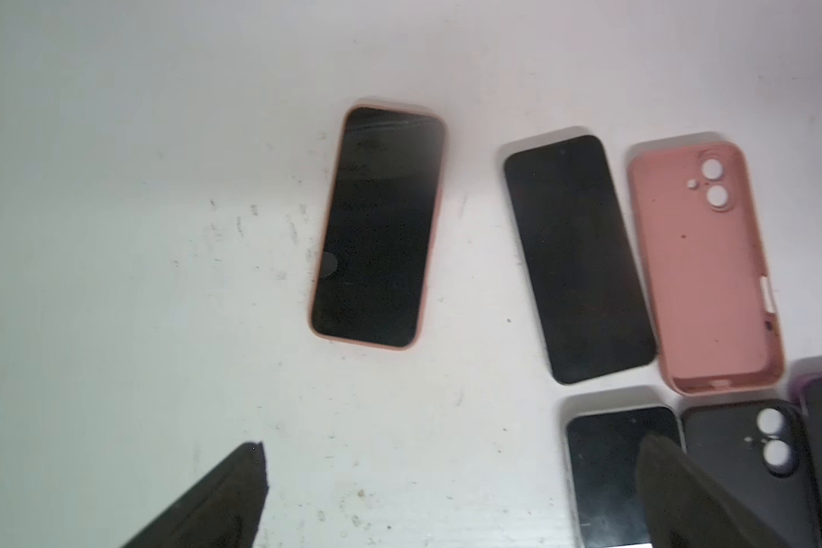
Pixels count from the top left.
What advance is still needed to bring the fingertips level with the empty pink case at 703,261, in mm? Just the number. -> 162
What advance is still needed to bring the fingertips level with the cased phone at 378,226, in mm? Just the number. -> 172
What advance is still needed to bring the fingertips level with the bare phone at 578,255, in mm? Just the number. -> 160
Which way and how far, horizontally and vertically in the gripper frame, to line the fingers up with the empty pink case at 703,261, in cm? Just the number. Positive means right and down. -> [16.6, 3.7]
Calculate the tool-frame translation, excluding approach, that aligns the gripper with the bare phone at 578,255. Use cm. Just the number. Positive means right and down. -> [8.1, 3.2]
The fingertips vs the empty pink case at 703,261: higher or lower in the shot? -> lower
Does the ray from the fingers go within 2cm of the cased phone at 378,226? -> no
